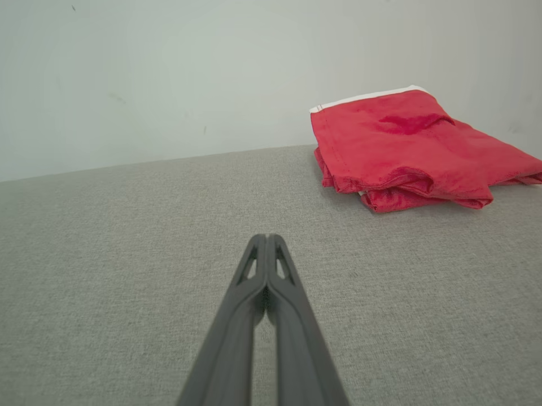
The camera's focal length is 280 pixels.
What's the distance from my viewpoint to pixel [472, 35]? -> Roughly 22.0 inches from the viewpoint.
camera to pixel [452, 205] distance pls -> 10.7 inches from the camera.
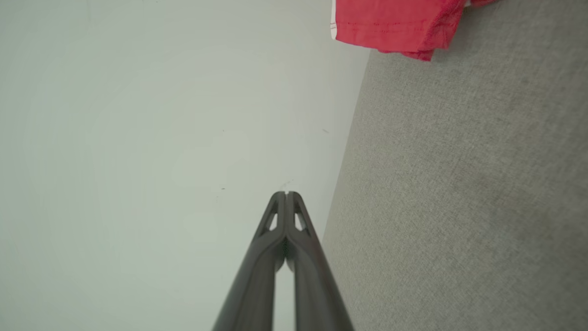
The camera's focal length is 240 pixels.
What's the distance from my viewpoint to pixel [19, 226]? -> Roughly 20.9 inches from the viewpoint.
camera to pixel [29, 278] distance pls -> 22.4 inches from the camera.
